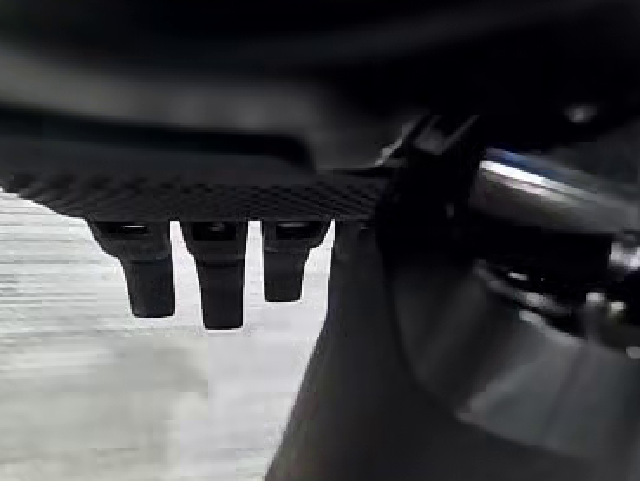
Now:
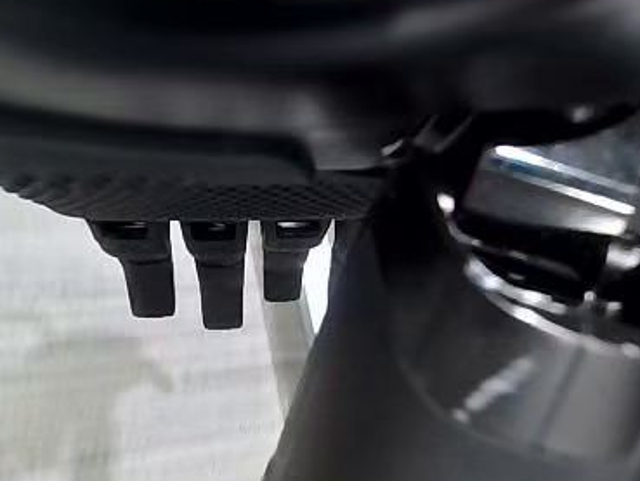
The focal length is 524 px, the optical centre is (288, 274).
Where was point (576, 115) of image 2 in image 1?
on the gripper
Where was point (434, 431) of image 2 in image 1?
on the gripper
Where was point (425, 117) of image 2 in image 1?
on the gripper
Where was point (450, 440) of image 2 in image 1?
on the gripper
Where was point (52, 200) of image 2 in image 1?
on the gripper
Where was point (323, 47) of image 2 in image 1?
on the gripper
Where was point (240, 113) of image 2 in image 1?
on the gripper
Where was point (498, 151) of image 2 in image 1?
moved
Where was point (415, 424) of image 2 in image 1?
on the gripper
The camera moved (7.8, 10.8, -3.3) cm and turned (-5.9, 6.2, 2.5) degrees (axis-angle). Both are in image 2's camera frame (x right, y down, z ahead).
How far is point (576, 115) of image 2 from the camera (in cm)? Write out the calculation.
In image 1: it moves with the camera, so can't triangulate
Estimated depth: about 6.6 cm
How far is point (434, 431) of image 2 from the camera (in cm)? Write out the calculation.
In image 1: it moves with the camera, so can't triangulate
Estimated depth: about 7.0 cm
